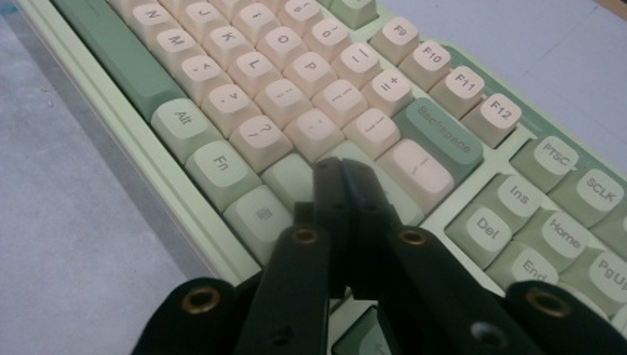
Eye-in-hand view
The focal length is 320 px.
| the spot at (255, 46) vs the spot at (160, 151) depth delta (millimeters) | 28 |
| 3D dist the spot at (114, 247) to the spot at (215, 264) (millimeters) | 44 |
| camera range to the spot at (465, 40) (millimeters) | 220 |
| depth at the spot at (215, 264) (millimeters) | 102 |
